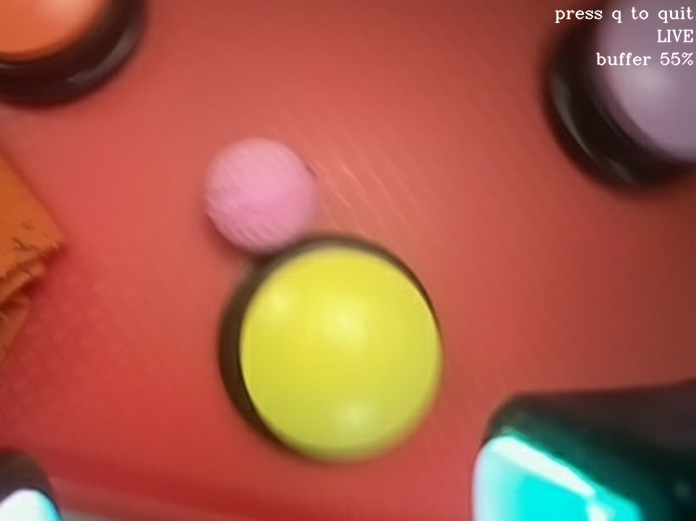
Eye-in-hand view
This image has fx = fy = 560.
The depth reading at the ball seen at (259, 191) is 214 millimetres.
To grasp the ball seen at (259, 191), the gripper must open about 43 millimetres.
